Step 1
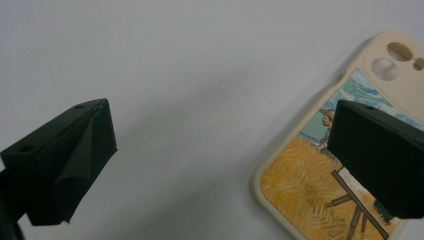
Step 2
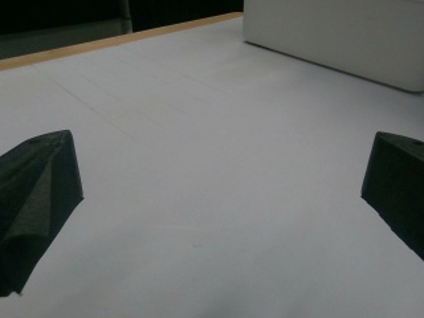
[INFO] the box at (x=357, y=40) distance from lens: 337 millimeters
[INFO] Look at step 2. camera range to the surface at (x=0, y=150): 219 millimeters
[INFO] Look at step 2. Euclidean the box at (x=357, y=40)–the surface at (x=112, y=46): 344 millimeters
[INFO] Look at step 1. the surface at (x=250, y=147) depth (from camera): 143 millimeters
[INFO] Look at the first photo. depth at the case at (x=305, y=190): 125 millimeters
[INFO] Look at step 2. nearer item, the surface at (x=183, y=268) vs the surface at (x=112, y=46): the surface at (x=183, y=268)
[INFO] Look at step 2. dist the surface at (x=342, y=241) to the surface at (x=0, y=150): 251 millimeters
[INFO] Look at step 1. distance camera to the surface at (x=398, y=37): 173 millimeters
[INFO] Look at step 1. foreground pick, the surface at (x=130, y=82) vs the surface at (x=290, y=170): the surface at (x=290, y=170)
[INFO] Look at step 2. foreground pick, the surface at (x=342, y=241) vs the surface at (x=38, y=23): the surface at (x=342, y=241)
